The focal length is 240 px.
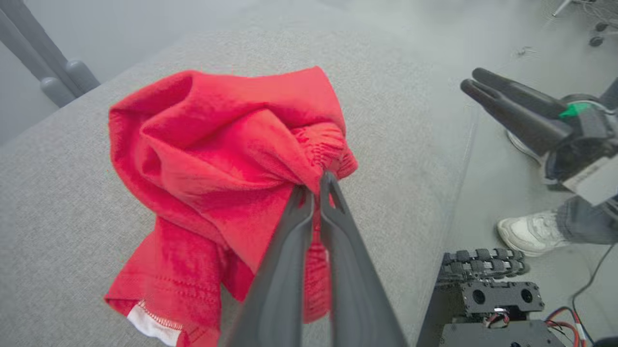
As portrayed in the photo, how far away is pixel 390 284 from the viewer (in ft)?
0.695

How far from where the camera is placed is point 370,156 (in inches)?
10.73

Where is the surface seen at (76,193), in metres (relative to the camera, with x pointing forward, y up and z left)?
(0.201, -0.024, 0.209)

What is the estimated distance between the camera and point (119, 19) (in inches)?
20.43

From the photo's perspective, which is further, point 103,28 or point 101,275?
point 103,28

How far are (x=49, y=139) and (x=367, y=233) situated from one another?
13.09 inches

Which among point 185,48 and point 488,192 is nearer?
point 185,48

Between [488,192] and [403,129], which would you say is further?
[488,192]

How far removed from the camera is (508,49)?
2.826ft

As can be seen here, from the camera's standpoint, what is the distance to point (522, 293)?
407 millimetres

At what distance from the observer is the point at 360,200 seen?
0.243 meters

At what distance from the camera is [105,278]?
17.3cm

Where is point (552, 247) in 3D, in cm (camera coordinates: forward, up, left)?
(59.4, -21.7, -64.5)

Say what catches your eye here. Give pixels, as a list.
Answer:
- garment [217,145]

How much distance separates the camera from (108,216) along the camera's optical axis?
0.638ft

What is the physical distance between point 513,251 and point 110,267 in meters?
0.562

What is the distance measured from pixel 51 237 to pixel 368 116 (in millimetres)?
337

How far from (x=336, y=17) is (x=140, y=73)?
32.8cm
